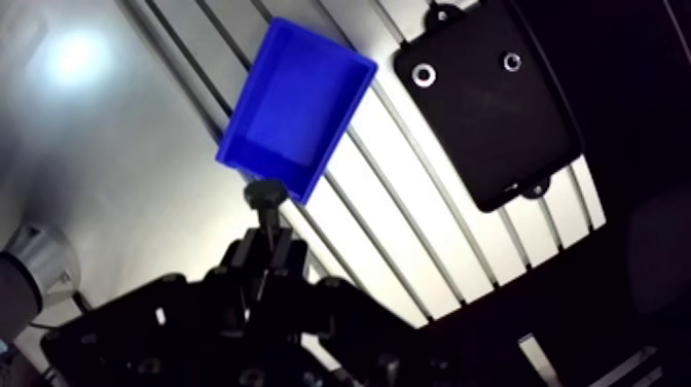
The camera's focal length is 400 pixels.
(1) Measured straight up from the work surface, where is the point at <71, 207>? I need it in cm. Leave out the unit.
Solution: 0.0
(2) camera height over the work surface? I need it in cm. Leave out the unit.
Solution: 41.7
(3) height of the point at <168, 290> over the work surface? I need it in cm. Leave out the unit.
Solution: 32.1
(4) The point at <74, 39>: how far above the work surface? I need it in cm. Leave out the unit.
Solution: 0.0
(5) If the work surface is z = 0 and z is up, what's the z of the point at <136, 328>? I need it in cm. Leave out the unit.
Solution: 33.5
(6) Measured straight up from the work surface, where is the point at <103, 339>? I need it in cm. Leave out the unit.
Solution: 34.6
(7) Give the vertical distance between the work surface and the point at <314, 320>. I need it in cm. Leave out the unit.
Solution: 31.5
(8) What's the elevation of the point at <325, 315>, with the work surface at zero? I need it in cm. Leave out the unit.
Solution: 31.7
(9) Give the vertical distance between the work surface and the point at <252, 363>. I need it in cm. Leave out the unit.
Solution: 35.5
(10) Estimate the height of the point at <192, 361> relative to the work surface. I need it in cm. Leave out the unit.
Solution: 35.5
